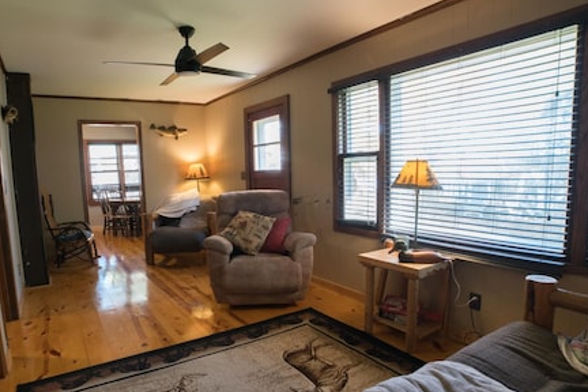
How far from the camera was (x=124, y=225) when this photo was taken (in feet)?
23.2

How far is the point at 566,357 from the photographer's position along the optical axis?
5.09ft

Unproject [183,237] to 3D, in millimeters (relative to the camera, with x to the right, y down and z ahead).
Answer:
(-1426, 531, 4491)

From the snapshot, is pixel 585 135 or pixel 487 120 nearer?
pixel 585 135

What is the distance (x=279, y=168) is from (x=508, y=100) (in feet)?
8.18

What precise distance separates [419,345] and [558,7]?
2235 millimetres

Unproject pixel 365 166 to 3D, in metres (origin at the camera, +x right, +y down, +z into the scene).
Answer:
(0.63, -0.26, 3.54)

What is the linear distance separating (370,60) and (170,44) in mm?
1786

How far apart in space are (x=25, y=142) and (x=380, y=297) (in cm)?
394

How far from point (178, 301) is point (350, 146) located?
2.22 m

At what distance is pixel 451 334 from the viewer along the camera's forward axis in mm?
2854

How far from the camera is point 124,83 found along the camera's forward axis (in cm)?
455

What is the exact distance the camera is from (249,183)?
5141 mm

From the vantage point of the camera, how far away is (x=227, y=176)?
18.7 ft

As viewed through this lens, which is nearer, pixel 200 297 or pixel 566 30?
pixel 566 30

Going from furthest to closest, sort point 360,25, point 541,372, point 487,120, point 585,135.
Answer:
point 360,25, point 487,120, point 585,135, point 541,372

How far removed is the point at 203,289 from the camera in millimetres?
3727

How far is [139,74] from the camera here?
4.14 metres

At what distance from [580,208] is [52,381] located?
3222 millimetres

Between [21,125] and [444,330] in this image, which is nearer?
[444,330]

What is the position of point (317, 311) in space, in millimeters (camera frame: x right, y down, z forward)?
(185, 998, 3174)

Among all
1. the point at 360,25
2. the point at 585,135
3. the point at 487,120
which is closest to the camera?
the point at 585,135

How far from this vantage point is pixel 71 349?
239cm
